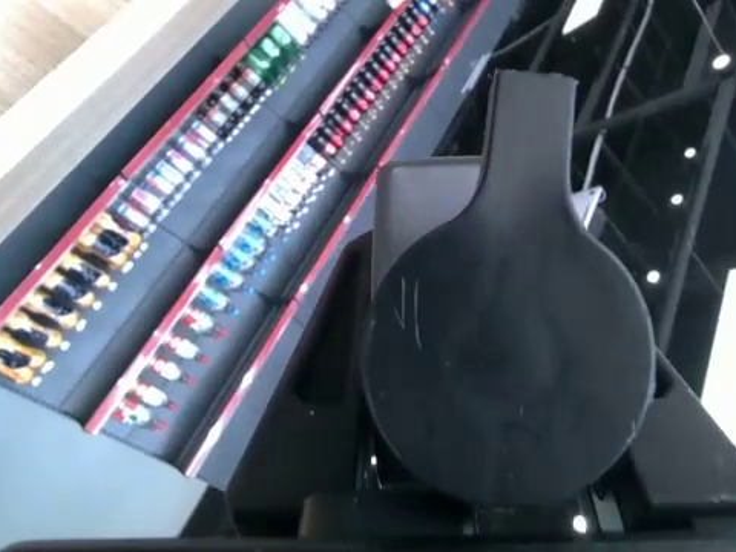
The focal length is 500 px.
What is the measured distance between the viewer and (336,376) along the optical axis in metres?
0.087

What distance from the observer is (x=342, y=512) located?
0.220 ft

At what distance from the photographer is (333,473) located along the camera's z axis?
0.073 m

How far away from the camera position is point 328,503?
6.8 centimetres

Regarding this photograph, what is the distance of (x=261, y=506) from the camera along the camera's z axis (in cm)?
7.0
